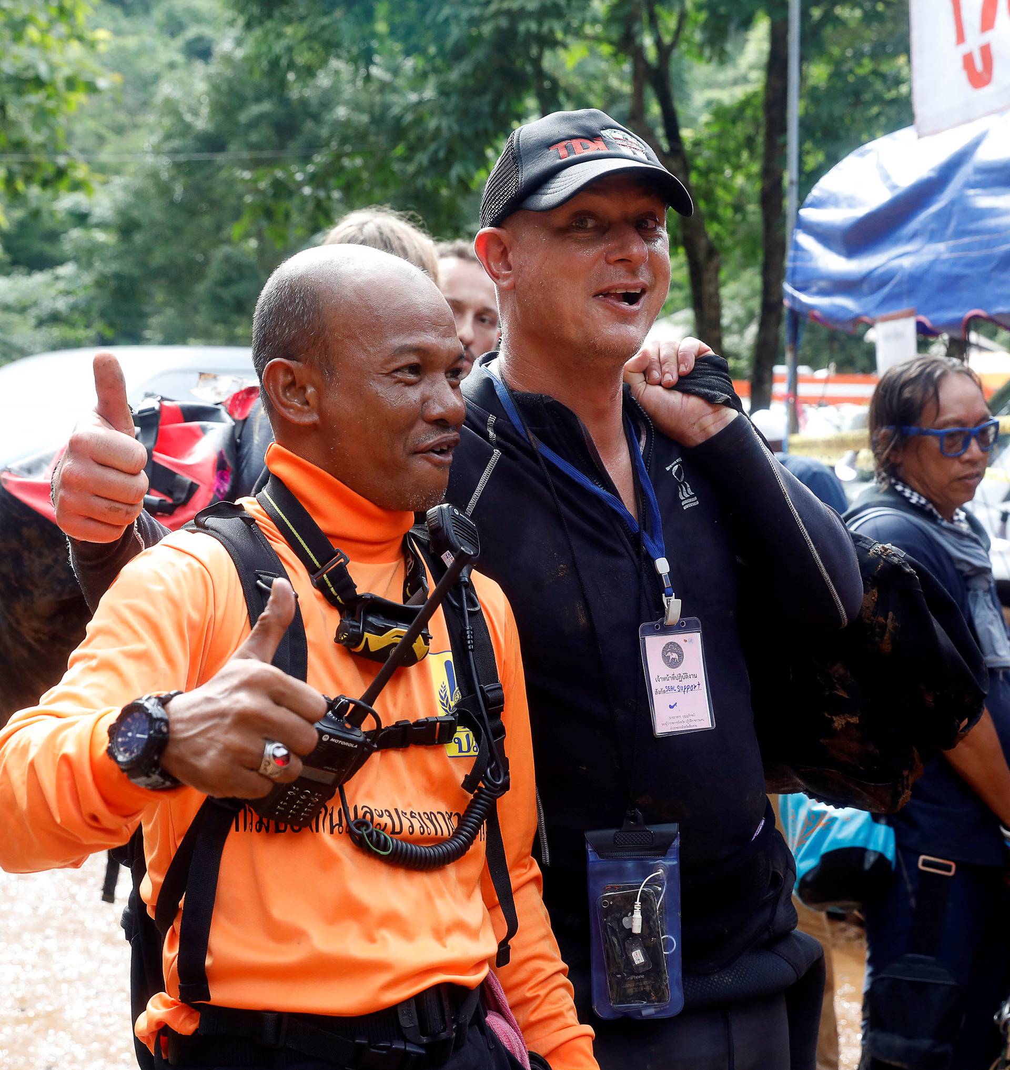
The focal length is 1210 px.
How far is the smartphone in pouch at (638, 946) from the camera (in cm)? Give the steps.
Edges: (630, 883), (637, 1007)
Actual size ~ 22.3 cm
Size in pixels = sqrt((637 - 630)**2 + (1007 - 883)**2) = 124 px
Depth = focal length * actual size / size in pixels = 1210 * 22.3 / 124 = 217.6 cm
